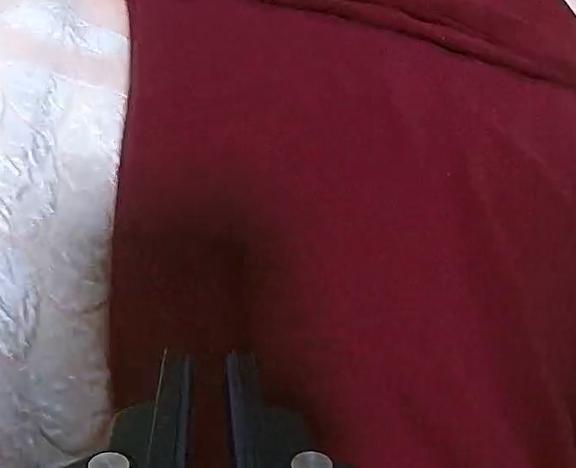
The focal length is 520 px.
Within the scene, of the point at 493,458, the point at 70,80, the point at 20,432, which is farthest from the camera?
the point at 70,80

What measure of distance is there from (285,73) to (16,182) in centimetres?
13.5

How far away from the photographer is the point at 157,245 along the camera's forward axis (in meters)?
0.18

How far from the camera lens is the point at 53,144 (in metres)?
0.18

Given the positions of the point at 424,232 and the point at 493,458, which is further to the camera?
the point at 424,232

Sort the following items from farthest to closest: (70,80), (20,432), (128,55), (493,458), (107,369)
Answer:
(128,55) → (70,80) → (493,458) → (107,369) → (20,432)

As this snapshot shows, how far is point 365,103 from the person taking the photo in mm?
250

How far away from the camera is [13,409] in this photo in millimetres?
136

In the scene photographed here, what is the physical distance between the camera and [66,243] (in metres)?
0.17

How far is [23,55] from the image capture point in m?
0.20

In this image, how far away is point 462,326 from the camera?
8.07 inches

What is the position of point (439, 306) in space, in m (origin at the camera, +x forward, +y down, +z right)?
(0.205, 0.029, 0.063)

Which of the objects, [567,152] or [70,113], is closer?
[70,113]

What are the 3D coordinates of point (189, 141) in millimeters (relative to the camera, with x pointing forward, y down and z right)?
(202, -37, -39)

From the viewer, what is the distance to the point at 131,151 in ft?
0.63

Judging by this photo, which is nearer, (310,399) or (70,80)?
(310,399)

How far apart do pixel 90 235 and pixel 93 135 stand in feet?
0.14

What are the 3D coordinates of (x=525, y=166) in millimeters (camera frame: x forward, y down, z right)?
(272, -38, 137)

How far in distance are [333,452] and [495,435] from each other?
0.238 feet

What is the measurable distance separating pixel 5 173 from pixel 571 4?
2.018ft

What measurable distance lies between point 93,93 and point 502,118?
0.23 m

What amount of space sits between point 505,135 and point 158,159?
0.654ft

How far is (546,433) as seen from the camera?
0.19m
